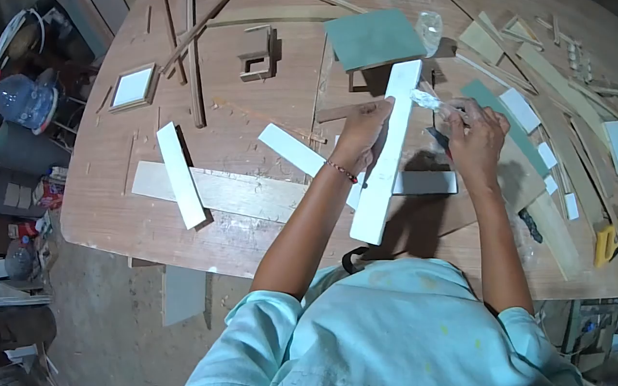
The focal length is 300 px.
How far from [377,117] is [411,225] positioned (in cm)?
26.2

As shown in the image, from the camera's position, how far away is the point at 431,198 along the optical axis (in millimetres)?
566

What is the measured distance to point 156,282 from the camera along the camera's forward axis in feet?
4.692

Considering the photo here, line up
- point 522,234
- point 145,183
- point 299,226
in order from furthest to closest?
point 145,183
point 522,234
point 299,226

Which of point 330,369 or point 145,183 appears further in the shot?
point 145,183

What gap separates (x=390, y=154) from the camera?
14.56 inches

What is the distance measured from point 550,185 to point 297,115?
1.992 feet

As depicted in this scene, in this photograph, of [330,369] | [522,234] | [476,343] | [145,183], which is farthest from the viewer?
[145,183]

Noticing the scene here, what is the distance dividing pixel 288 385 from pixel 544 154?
28.19 inches

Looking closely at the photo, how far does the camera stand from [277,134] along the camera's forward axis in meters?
0.634

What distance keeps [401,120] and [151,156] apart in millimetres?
594

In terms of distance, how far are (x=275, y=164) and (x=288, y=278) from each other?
1.077ft

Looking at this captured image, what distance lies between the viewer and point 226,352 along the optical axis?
221 millimetres

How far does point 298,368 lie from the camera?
19.4 cm

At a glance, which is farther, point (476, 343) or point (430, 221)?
point (430, 221)

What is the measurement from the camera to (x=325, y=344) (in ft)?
0.713

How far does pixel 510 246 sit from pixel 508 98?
45.9cm

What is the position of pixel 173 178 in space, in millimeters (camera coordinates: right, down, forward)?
(-307, -40, 624)

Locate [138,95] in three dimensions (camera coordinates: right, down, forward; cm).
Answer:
(-46.2, -27.2, 67.9)

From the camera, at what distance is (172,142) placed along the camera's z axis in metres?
0.639

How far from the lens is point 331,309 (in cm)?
26.2

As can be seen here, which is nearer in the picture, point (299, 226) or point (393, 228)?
point (299, 226)

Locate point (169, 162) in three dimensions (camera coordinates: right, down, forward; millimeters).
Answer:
(-321, -76, 631)
